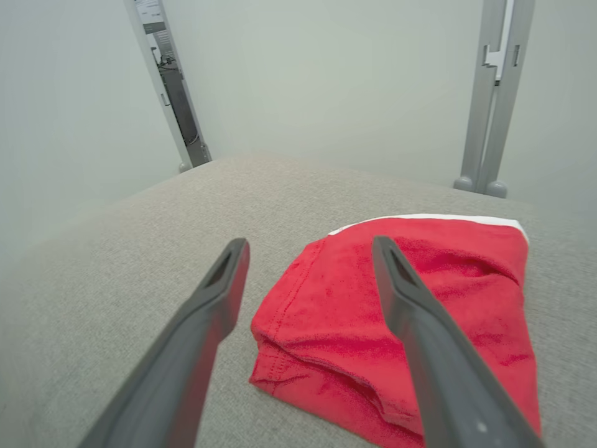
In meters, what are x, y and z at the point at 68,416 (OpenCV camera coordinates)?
(-0.179, 0.150, 0.231)

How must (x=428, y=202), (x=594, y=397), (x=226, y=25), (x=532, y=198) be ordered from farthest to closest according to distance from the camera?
(x=226, y=25) → (x=532, y=198) → (x=428, y=202) → (x=594, y=397)

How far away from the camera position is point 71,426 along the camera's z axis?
0.224 m

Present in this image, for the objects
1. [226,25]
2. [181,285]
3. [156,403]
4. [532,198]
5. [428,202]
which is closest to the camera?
[156,403]

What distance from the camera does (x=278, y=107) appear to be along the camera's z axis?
0.939m

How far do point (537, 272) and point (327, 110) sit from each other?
0.688 meters

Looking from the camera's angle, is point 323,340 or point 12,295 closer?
point 323,340

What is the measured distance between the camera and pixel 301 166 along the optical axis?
548 millimetres

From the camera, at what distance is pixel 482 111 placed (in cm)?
60.1

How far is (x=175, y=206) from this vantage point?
0.470m

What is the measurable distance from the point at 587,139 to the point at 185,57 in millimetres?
1172

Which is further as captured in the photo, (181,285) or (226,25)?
(226,25)

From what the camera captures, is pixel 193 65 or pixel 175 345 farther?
pixel 193 65

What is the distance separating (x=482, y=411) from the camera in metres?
0.054

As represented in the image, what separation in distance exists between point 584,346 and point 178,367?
0.828 ft

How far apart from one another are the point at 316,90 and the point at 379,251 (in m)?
0.812

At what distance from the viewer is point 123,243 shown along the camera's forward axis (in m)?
0.407

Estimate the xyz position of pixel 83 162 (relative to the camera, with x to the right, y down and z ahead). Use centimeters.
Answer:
(-59.2, -17.0, 83.2)

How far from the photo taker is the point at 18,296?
0.373 meters

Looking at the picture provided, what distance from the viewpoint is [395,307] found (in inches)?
3.30

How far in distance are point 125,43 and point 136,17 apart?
0.080 meters

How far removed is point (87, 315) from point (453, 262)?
0.345 m

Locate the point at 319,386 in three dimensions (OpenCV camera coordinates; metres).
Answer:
(0.013, 0.100, 0.189)
